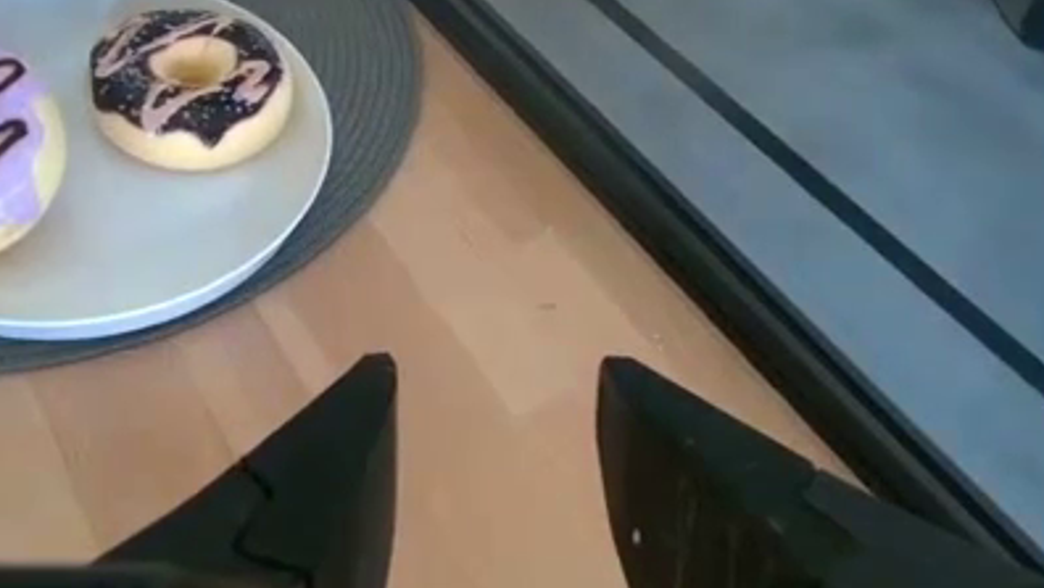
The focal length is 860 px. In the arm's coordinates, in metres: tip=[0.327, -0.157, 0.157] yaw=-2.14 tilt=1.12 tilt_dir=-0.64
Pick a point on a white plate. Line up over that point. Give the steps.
White plate: pixel (148, 243)
Going straight down, the gripper lands: below the picture
Error right in the picture ≈ -0.088 m
Error up in the picture ≈ 0.161 m
Picture right, in the arm's axes = (cos(yaw), sin(yaw)) = (cos(-2.14), sin(-2.14)) = (-0.539, -0.842)
Picture up, in the arm's axes = (-sin(yaw), cos(yaw)) = (0.842, -0.539)
Move = error right * picture right + error up * picture up = -0.088 * (-0.539, -0.842) + 0.161 * (0.842, -0.539) = (0.183, -0.013) m
New position = tip + move = (0.327, -0.157) + (0.183, -0.013) = (0.510, -0.170) m
Distance to move = sqrt(0.183^2 + (-0.013)^2) = 0.183 m
Lined up to begin with (within 0.02 m)? 0.183 >= 0.02, so no
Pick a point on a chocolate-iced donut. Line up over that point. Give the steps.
Chocolate-iced donut: pixel (188, 64)
Going straight down, the gripper lands: below the picture
Error right in the picture ≈ -0.087 m
Error up in the picture ≈ 0.238 m
Picture right, in the arm's axes = (cos(yaw), sin(yaw)) = (cos(-2.14), sin(-2.14)) = (-0.539, -0.842)
Picture up, in the arm's axes = (-sin(yaw), cos(yaw)) = (0.842, -0.539)
Move = error right * picture right + error up * picture up = -0.087 * (-0.539, -0.842) + 0.238 * (0.842, -0.539) = (0.247, -0.055) m
New position = tip + move = (0.327, -0.157) + (0.247, -0.055) = (0.574, -0.212) m
Distance to move = sqrt(0.247^2 + (-0.055)^2) = 0.253 m
Lined up to begin with (within 0.02 m)? 0.253 >= 0.02, so no
